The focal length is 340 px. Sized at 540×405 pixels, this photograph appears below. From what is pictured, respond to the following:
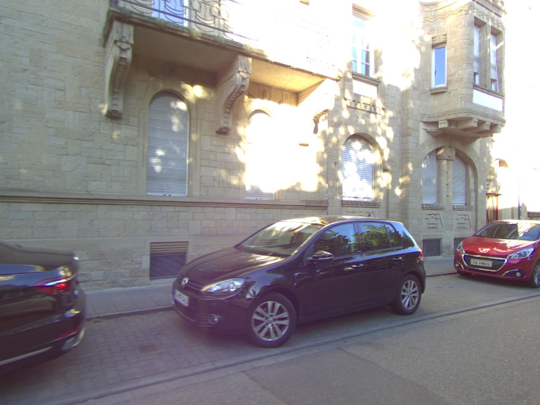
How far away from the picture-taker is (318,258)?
427 cm

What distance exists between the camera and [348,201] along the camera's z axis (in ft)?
33.4

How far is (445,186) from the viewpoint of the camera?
1256cm

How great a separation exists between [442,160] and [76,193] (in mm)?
11566

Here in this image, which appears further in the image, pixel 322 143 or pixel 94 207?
pixel 322 143

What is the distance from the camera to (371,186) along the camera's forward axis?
36.3ft

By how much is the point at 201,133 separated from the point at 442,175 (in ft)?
29.7

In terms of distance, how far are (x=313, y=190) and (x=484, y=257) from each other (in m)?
4.23

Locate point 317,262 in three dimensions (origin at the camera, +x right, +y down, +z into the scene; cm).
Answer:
(59, 72, 431)

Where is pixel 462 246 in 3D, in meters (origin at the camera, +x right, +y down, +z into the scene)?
(4.81, 1.05, 8.90)

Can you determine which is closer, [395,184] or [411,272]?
[411,272]

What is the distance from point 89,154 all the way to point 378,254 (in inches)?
205

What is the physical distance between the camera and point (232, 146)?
7.73 meters

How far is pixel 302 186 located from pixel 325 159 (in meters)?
1.12

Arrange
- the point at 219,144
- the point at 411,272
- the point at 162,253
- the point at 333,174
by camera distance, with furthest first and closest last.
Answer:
the point at 333,174 > the point at 219,144 > the point at 162,253 > the point at 411,272

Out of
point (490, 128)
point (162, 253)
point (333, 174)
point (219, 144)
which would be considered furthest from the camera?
point (490, 128)

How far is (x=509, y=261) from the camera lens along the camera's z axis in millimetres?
8031

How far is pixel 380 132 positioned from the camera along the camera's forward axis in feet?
35.8

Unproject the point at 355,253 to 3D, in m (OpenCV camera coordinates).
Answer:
(1.20, 0.69, 4.94)

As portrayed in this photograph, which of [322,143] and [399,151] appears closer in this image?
[322,143]

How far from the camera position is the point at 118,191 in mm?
6381

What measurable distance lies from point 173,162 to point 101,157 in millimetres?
1478

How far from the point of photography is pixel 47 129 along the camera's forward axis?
5730 millimetres
